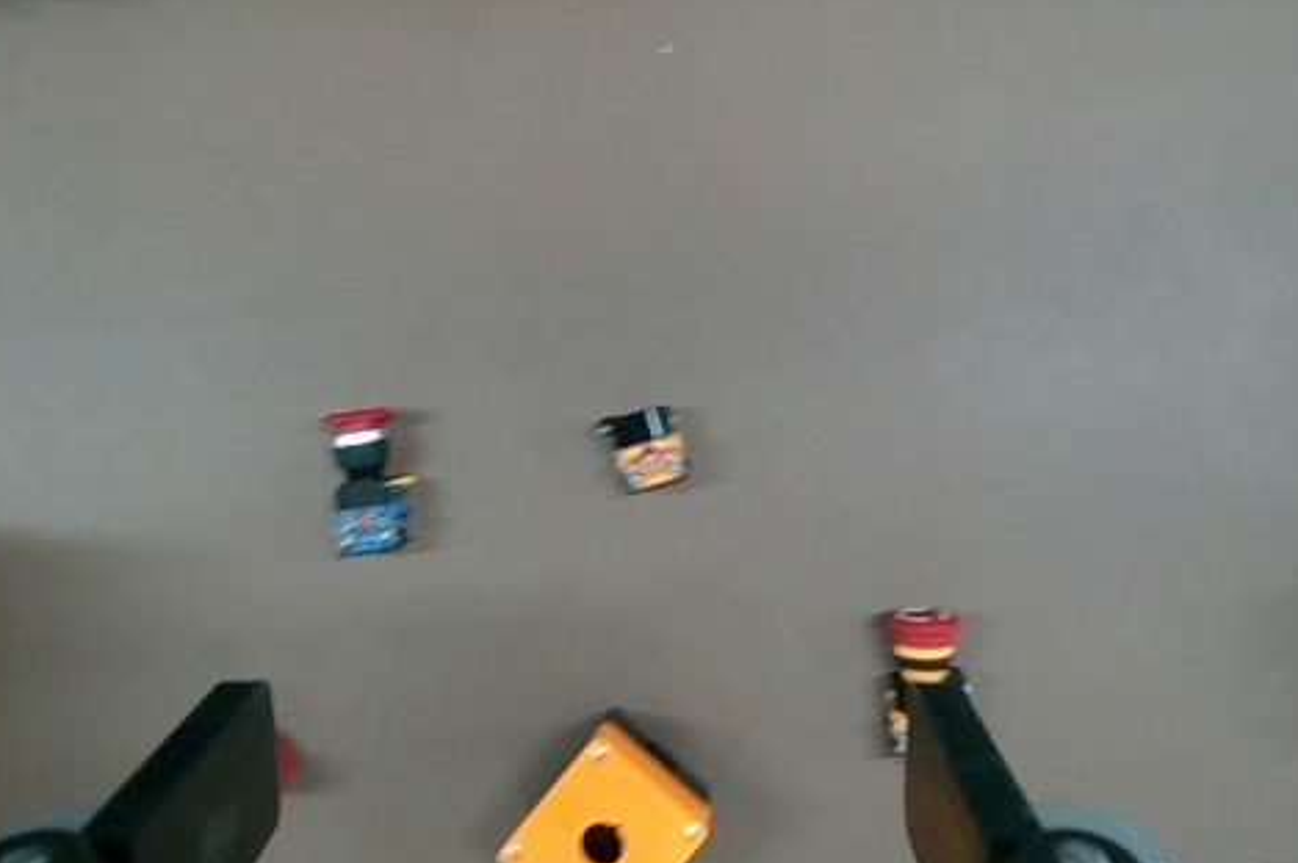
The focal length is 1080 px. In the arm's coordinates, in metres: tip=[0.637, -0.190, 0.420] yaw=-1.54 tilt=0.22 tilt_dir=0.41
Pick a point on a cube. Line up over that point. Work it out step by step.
Cube: pixel (604, 839)
Going straight down, the gripper lands at: (731, 558)
Gap right in the picture ≈ -0.064 m
Gap up in the picture ≈ -0.134 m
Picture right, in the arm's axes = (cos(yaw), sin(yaw)) = (cos(-1.54), sin(-1.54)) = (0.031, -1.000)
Picture up, in the arm's axes = (-sin(yaw), cos(yaw)) = (1.000, 0.031)
Move = gap right · picture right + gap up · picture up = -0.064 · (0.031, -1.000) + (-0.134) · (1.000, 0.031) = (-0.136, 0.060) m
New position = tip + move = (0.637, -0.190) + (-0.136, 0.060) = (0.501, -0.130) m
Length of the move = √((-0.136)² + 0.060²) = 0.149 m
Lined up before moving (within 0.02 m)? 0.149 ≥ 0.02, so no
